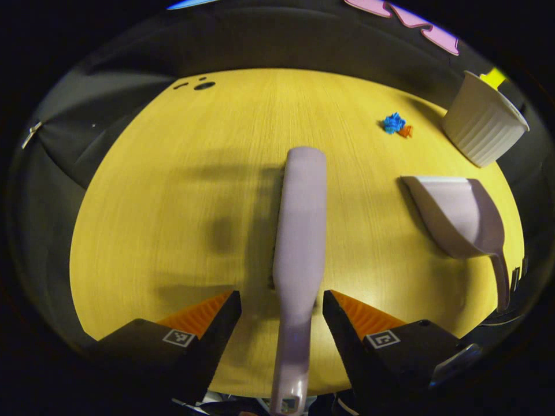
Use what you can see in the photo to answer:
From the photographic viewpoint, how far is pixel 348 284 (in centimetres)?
16.0

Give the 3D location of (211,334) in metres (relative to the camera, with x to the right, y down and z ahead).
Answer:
(-0.037, 0.080, 0.075)

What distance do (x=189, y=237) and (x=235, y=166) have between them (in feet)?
0.354

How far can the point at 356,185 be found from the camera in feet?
0.691

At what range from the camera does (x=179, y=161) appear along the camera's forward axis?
0.725ft

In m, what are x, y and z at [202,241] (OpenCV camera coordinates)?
(-0.076, 0.039, 0.174)

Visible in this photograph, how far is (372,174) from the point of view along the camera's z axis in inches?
8.62

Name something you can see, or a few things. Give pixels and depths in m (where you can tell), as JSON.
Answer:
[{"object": "pale lilac small broom", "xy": [298, 231]}, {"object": "matching dustpan", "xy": [459, 216]}, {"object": "wooden table", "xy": [170, 202], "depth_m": 0.194}, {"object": "ribbed white bin", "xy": [482, 127]}]

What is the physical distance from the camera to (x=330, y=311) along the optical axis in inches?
4.52

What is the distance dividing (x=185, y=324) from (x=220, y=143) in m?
0.238

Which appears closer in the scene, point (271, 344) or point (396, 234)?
point (271, 344)

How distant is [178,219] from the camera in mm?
184

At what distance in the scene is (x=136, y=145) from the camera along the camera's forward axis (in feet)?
0.789

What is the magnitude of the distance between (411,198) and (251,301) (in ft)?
0.796

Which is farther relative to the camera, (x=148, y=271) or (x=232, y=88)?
(x=232, y=88)

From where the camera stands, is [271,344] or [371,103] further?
[371,103]

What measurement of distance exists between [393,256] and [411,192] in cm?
10.6

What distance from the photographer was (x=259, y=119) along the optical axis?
0.257m
